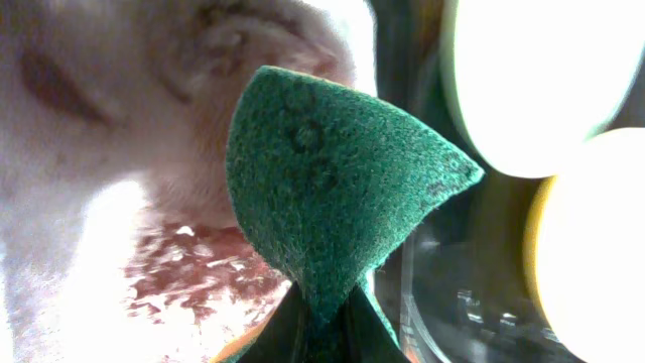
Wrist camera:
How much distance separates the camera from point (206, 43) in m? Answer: 0.155
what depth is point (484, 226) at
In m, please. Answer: 0.249
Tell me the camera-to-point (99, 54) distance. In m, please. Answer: 0.137
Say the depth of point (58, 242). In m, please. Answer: 0.139
